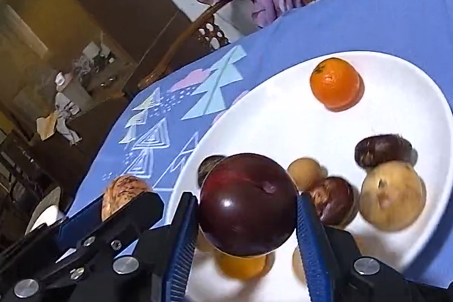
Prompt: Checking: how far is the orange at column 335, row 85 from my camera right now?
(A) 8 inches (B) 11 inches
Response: B

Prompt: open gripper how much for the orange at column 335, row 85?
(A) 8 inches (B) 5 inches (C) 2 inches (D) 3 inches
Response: C

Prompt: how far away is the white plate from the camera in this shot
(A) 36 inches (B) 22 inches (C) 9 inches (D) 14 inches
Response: D

